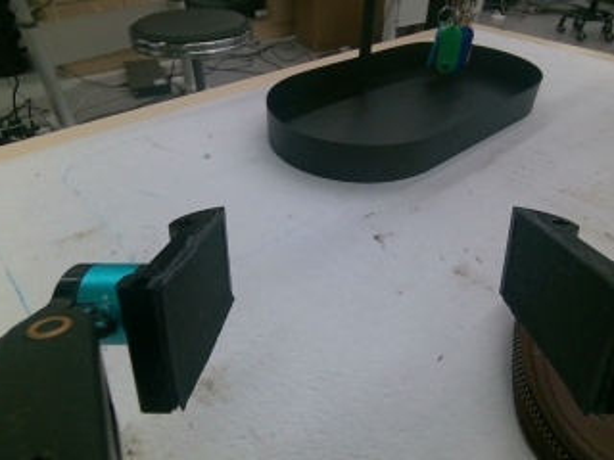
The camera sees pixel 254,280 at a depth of 22 cm.
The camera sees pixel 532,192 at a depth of 28 cm.
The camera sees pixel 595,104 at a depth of 40 cm.
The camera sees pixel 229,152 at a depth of 33 cm.
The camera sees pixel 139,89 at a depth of 201 cm.
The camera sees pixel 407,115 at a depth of 38 cm.
